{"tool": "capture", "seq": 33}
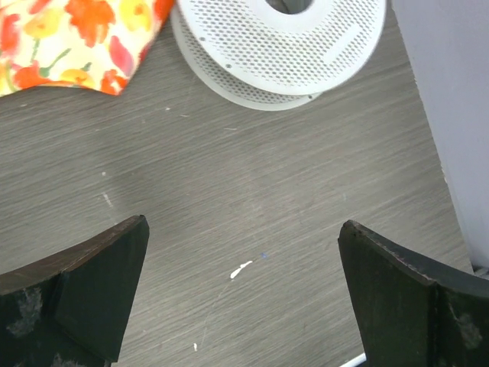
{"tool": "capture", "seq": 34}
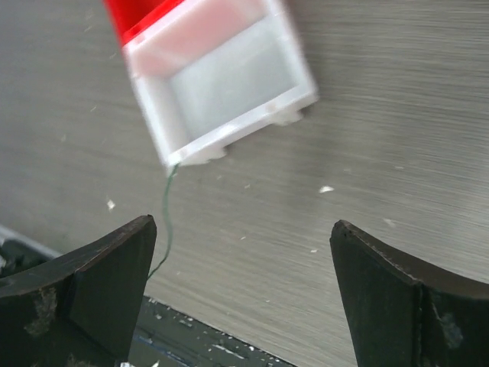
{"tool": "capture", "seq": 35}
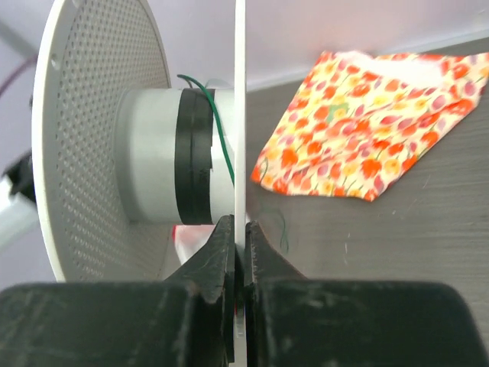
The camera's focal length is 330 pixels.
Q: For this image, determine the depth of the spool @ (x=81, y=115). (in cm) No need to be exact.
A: ~13 centimetres
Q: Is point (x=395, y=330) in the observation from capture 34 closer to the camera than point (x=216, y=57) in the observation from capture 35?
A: yep
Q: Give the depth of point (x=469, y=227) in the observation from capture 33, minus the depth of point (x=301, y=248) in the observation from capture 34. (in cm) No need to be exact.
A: 10 centimetres
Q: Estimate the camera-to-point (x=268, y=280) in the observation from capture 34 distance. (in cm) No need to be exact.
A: ~35 centimetres
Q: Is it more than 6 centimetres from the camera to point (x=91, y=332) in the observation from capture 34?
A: yep
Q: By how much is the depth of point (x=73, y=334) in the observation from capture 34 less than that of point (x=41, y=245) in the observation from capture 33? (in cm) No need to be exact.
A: 22 centimetres
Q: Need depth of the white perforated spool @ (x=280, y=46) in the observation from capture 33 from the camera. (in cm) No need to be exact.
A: ~29 centimetres
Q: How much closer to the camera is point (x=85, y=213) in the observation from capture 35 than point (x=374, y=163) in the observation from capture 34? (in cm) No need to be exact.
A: 17 centimetres
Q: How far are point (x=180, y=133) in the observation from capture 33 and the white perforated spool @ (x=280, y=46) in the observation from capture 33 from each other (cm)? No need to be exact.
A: ~13 centimetres
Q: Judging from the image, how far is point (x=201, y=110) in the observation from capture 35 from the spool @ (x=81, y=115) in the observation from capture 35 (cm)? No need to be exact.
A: ~6 centimetres
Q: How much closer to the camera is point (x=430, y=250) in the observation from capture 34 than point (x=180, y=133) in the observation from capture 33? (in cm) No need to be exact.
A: 5 centimetres
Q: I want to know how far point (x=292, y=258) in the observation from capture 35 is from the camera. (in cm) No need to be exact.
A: ~63 centimetres
